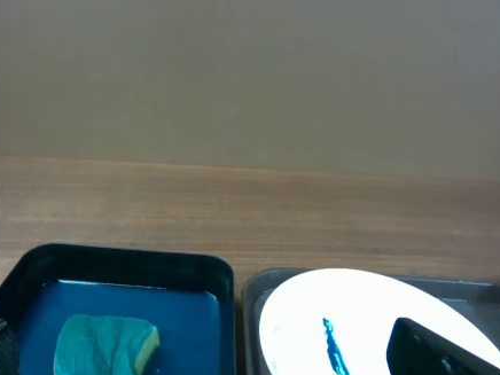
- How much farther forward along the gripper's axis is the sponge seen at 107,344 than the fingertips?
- ~12 centimetres
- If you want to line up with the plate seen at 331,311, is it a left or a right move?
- Right
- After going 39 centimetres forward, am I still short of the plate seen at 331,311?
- No
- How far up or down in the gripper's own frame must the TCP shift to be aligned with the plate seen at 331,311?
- Down 16 centimetres
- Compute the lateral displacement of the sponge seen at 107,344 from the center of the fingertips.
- Left 7 centimetres
